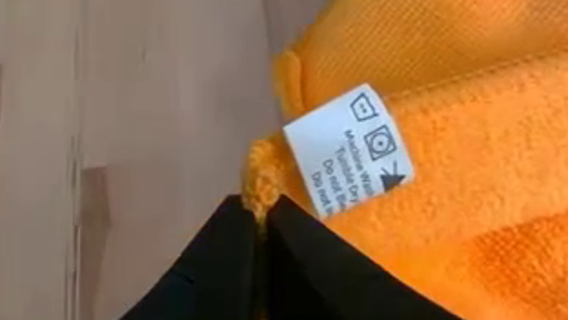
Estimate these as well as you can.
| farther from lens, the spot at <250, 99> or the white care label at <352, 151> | the spot at <250, 99> |
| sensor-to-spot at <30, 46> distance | 10 inches |
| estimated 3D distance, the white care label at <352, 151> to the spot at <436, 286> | 2 inches |
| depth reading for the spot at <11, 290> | 9 inches |
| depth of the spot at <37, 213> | 9 inches |
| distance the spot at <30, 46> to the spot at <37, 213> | 3 inches |
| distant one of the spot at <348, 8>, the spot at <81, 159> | the spot at <81, 159> |
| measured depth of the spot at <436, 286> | 6 inches |
